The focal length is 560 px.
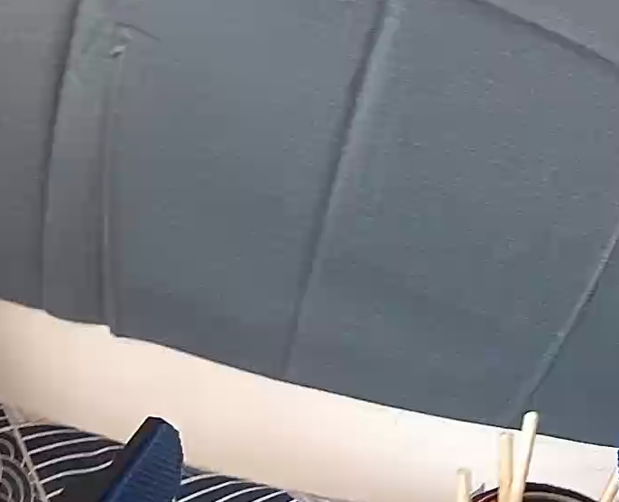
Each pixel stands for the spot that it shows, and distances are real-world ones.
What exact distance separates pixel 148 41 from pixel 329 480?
0.321 metres

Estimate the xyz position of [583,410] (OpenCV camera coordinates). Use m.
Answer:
(0.234, 0.140, 0.427)

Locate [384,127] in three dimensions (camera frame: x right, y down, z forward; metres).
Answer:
(0.045, -0.077, 0.338)

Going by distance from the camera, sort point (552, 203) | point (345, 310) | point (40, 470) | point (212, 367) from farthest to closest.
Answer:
point (212, 367) > point (345, 310) > point (552, 203) > point (40, 470)

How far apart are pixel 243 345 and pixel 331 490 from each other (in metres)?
0.129

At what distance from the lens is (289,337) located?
0.416 m

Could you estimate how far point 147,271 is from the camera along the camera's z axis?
1.316ft

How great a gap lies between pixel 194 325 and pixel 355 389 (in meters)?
0.137

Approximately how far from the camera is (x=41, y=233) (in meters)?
0.396

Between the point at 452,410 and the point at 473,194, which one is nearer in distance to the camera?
the point at 473,194

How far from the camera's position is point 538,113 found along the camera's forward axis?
0.323 meters

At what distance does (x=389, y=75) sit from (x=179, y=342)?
0.254m

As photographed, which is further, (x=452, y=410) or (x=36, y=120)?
(x=452, y=410)

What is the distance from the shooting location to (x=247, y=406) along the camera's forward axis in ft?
1.373

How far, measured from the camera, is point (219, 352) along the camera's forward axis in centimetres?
42.9

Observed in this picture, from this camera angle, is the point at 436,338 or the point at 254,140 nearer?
the point at 254,140

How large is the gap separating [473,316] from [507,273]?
0.042 meters

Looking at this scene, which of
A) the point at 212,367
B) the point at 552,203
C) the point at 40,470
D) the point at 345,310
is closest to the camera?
the point at 40,470

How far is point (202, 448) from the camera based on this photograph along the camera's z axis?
367 millimetres

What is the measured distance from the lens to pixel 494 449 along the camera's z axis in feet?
1.418

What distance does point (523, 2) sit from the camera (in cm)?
29.5

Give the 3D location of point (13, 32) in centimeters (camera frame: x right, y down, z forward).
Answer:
(-21.4, -15.1, 33.1)

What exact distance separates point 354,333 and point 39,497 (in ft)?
0.820
